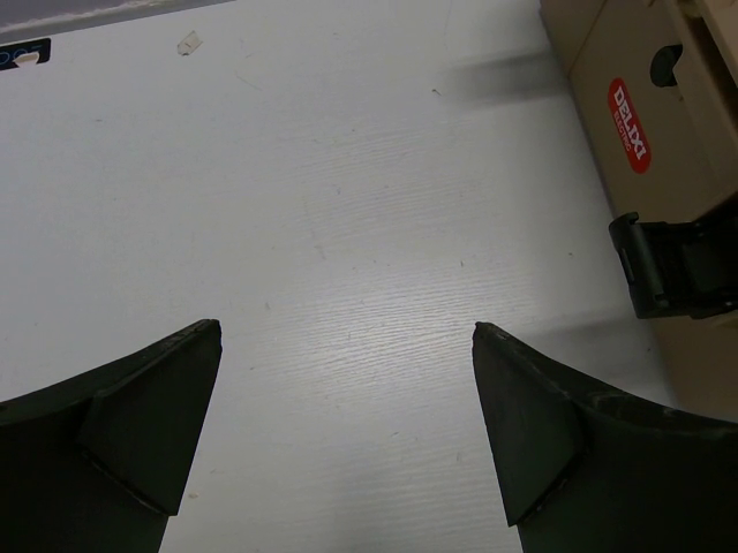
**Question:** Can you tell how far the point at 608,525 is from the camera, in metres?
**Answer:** 0.070

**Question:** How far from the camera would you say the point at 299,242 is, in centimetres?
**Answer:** 39.7

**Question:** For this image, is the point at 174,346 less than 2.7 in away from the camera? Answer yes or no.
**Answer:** no

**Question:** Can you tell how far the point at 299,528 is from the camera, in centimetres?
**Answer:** 32.5

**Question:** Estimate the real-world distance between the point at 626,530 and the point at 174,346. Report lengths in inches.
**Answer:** 4.0

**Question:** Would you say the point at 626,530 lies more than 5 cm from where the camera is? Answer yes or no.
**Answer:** yes

